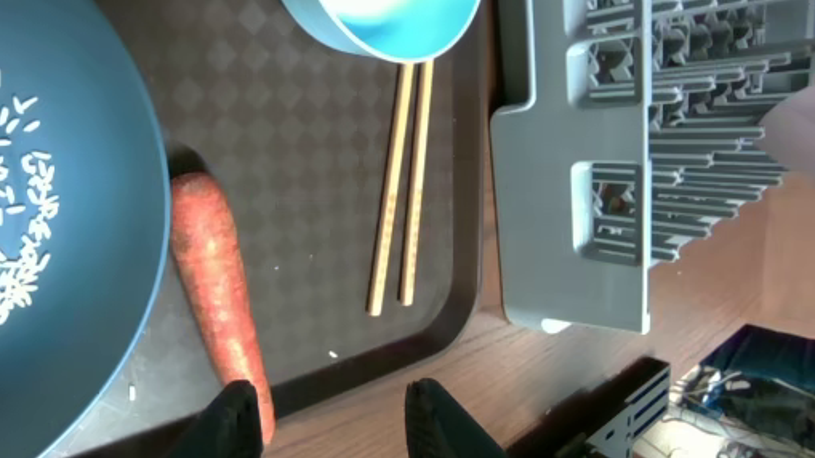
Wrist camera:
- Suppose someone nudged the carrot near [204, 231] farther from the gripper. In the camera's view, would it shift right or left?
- left
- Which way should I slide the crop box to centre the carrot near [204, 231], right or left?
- left
